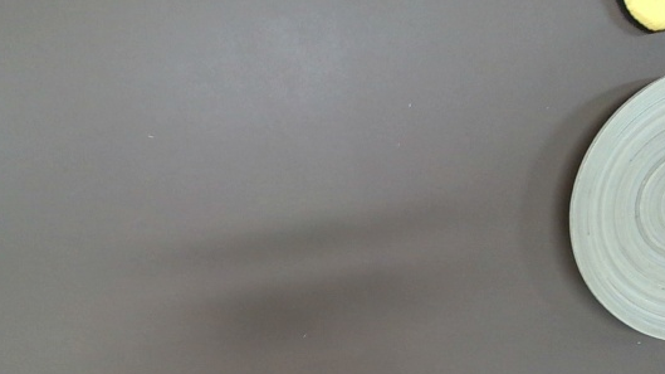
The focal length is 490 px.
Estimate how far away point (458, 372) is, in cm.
56.6
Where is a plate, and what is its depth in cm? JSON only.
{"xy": [629, 212], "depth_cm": 50.8}
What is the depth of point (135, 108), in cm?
52.4
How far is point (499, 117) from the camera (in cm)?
51.8
